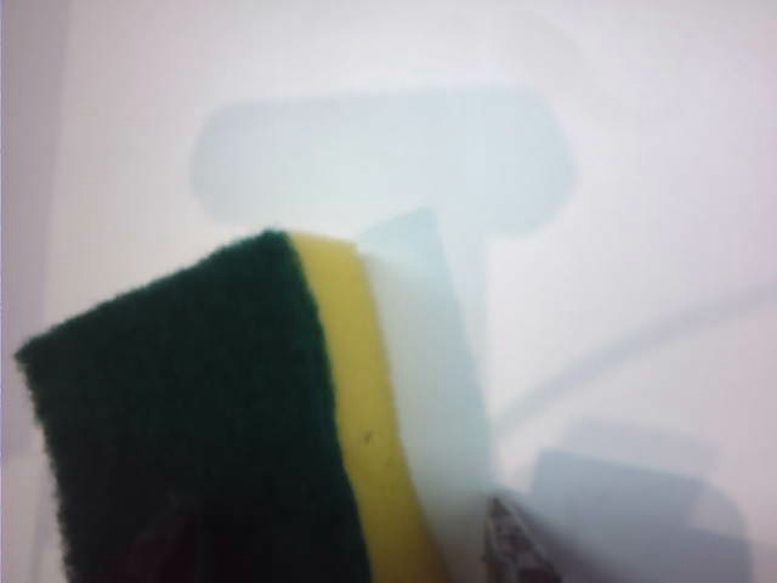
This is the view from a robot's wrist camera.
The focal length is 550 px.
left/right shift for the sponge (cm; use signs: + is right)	-2
